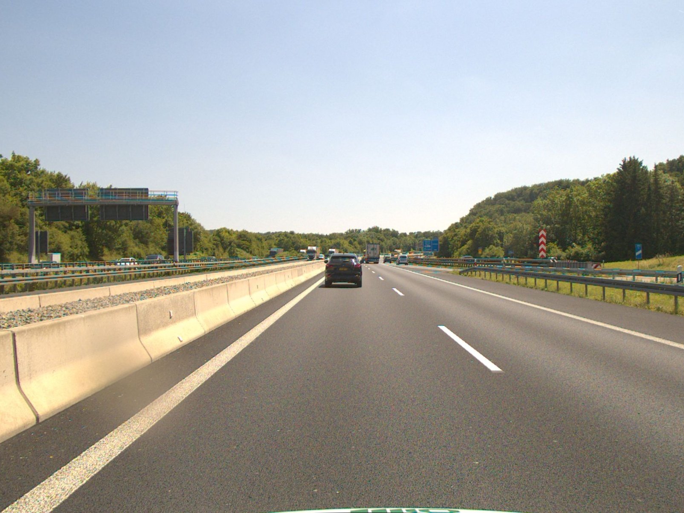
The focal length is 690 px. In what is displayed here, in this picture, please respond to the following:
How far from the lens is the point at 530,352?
11072mm

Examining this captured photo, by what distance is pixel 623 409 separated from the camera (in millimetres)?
6770

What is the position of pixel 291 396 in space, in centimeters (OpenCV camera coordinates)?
(-55, 144, 751)

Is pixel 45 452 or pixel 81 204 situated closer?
pixel 45 452

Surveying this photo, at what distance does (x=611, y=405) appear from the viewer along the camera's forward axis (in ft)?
23.0

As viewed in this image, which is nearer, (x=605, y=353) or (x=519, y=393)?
(x=519, y=393)

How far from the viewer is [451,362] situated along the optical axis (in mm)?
9914

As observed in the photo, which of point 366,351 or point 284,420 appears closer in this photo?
point 284,420

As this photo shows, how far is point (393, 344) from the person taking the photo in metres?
11.9

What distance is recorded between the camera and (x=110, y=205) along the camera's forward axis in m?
79.4

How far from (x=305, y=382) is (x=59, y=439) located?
3098mm

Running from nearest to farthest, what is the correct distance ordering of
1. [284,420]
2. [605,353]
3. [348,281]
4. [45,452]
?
[45,452]
[284,420]
[605,353]
[348,281]

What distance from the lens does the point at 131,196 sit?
7992cm

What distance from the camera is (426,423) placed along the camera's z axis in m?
6.35

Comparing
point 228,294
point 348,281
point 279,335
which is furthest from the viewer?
point 348,281

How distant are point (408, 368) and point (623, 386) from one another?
2.77m

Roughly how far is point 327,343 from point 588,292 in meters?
19.4

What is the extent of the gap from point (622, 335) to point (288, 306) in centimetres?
980

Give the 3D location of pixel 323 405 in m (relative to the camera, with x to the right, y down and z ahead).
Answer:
(-0.19, 1.46, 7.13)

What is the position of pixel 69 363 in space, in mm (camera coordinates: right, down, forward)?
(-2858, 1071, 7366)

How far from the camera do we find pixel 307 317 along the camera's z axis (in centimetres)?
1702

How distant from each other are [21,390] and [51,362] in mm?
629

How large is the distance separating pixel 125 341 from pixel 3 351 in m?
3.12
